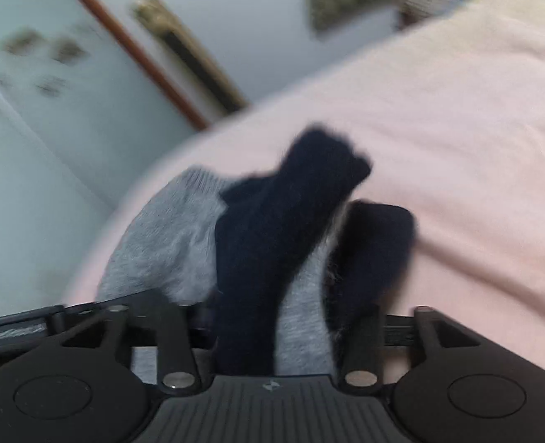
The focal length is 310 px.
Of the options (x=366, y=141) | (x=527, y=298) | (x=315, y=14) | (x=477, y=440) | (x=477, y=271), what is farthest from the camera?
(x=315, y=14)

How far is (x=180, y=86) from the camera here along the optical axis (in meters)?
1.380

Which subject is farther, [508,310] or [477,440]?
[508,310]

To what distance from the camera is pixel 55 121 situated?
85.8 cm

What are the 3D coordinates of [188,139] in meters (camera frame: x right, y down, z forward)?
(-0.424, -0.416, 1.493)

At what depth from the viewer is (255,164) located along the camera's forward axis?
1.261 ft

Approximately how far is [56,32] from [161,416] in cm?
150.1

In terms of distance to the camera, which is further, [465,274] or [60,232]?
[60,232]

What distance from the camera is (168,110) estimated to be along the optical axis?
4.660ft

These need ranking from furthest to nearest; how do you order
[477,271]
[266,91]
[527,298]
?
[266,91] → [477,271] → [527,298]

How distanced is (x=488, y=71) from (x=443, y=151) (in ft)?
0.402

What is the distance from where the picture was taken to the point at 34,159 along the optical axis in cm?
75.8

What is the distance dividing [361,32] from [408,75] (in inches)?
37.90

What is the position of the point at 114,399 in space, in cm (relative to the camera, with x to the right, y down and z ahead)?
(-3.0, 3.4, 4.6)

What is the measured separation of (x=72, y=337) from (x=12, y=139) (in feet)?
3.388

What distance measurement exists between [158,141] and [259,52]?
595 millimetres

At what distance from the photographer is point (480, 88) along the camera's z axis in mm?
208

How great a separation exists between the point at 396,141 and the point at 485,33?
22.2 cm

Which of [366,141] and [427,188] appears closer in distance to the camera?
[427,188]

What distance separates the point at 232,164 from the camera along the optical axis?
434 mm

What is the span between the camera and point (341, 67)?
46.2 cm

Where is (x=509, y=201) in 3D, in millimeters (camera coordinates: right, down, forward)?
(132, -10, 135)

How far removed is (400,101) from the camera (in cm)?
27.6
